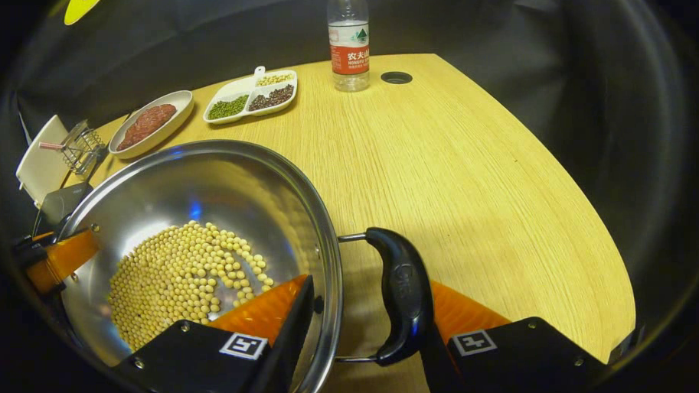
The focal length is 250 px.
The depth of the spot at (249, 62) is 429 millimetres.
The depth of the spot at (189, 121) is 352 millimetres.
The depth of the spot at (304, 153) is 267 millimetres.
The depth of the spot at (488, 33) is 371 millimetres.
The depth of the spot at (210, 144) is 173 millimetres.
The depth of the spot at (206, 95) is 415 millimetres.
